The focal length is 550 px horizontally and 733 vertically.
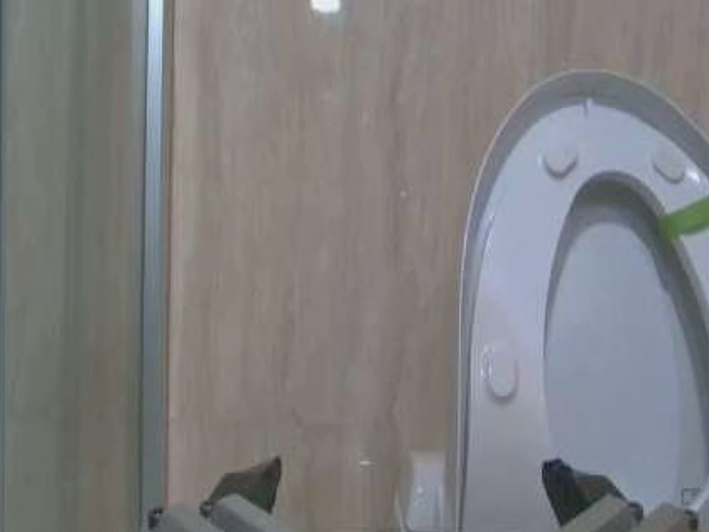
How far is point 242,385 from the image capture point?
85.5 centimetres

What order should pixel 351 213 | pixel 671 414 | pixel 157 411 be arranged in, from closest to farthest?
pixel 671 414 < pixel 157 411 < pixel 351 213

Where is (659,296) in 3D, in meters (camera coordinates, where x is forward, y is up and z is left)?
(0.635, -0.027, -0.368)

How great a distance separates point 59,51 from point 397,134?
18.60 inches

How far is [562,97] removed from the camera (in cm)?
67.7

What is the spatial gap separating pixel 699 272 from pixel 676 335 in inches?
2.59

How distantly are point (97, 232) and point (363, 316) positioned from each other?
1.263ft

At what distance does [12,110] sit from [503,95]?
2.256ft

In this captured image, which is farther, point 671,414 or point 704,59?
point 704,59

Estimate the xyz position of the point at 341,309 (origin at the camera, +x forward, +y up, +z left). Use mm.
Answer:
(871, -53, 20)

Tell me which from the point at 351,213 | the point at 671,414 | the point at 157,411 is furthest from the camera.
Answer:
the point at 351,213

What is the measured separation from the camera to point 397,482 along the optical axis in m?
0.864

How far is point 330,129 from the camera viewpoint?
0.883 metres

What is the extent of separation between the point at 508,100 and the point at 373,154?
0.237m

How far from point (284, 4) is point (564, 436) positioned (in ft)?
2.095

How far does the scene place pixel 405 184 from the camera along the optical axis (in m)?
0.887

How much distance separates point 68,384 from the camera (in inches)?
25.66

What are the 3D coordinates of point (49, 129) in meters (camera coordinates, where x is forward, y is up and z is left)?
(0.581, 0.103, 0.309)

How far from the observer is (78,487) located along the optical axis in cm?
69.2

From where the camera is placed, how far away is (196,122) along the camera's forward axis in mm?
871

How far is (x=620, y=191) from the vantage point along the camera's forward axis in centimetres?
64.0

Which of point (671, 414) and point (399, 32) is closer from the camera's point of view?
point (671, 414)
